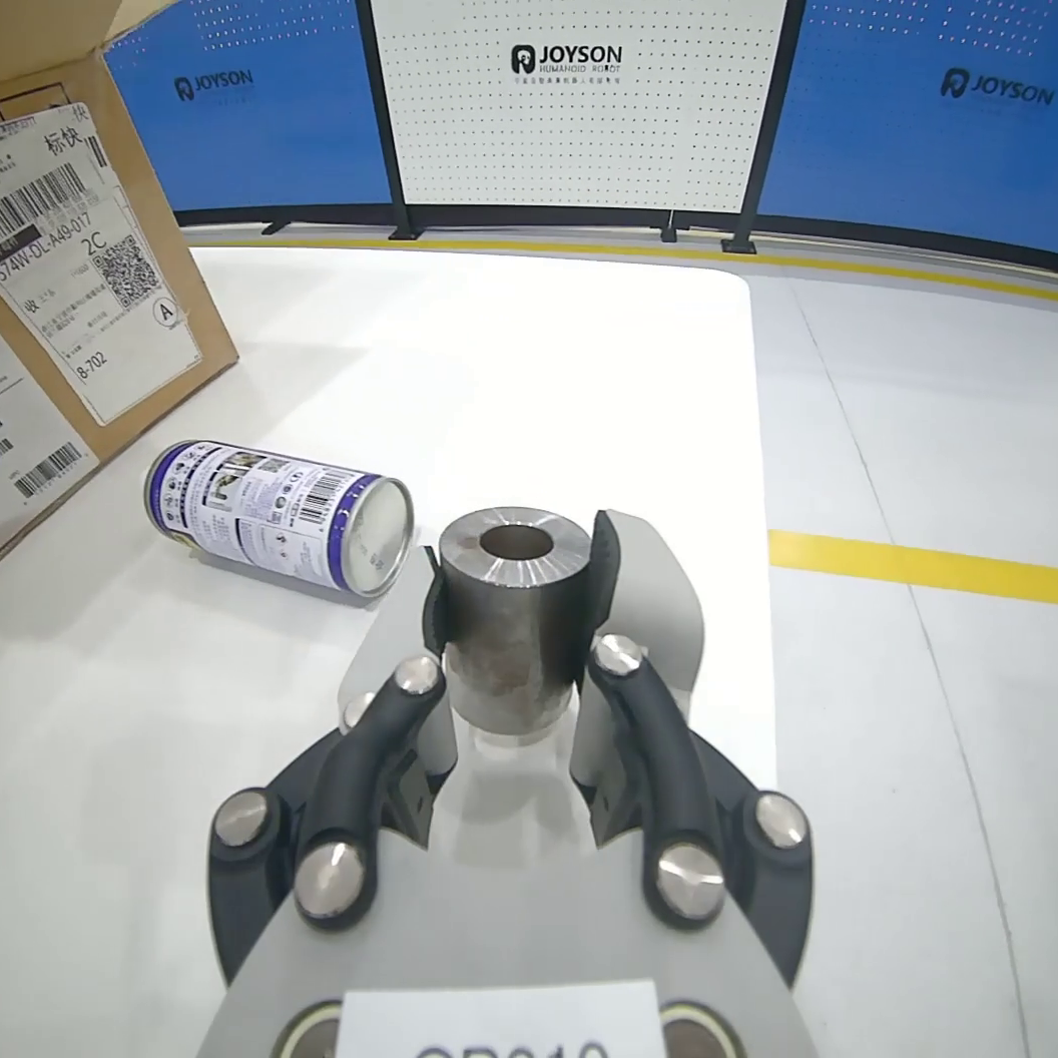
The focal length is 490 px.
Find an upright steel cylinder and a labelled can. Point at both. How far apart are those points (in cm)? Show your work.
Upright steel cylinder: pixel (507, 632), depth: about 10.7 cm
Labelled can: pixel (278, 518), depth: about 16.2 cm
Offset across the image: about 8.4 cm
Depth offset = 16.2 - 10.7 = 5.5 cm
Straight-line distance = sqrt(offset across the image^2 + depth offset^2) = sqrt(8.4^2 + 5.5^2) = 10.0 cm
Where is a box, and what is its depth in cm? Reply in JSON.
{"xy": [26, 301], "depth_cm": 19.4}
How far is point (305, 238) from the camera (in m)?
2.27
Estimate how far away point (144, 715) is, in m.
0.16
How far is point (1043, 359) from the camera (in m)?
1.42
